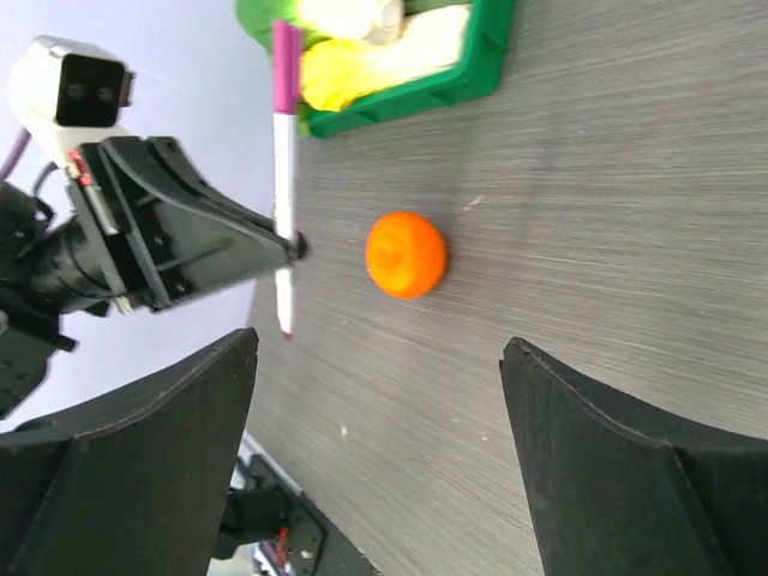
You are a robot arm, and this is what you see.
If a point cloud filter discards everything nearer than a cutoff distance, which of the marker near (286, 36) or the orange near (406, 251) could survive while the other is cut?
the orange

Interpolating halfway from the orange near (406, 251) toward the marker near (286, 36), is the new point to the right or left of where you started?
left

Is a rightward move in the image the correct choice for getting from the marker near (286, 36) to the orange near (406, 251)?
yes

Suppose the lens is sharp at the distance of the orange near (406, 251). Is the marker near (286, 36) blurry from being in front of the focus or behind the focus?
in front of the focus

